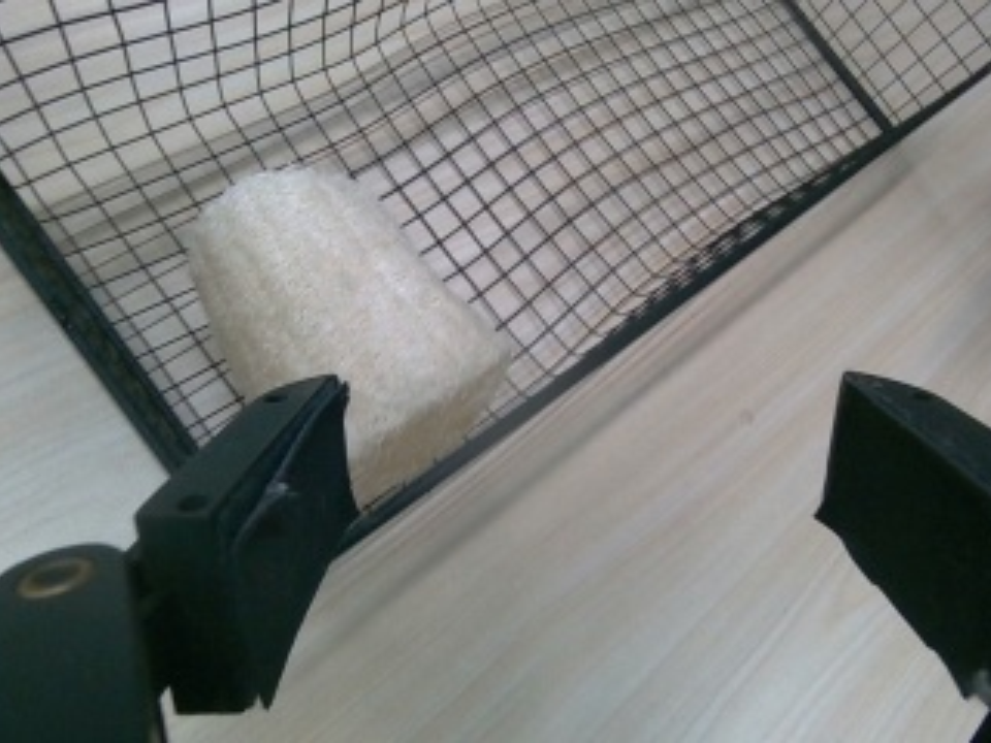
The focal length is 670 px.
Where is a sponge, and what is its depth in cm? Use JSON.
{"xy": [323, 298], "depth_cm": 16.1}
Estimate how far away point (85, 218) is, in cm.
20.9
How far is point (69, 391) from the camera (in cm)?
19.4
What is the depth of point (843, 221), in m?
0.32
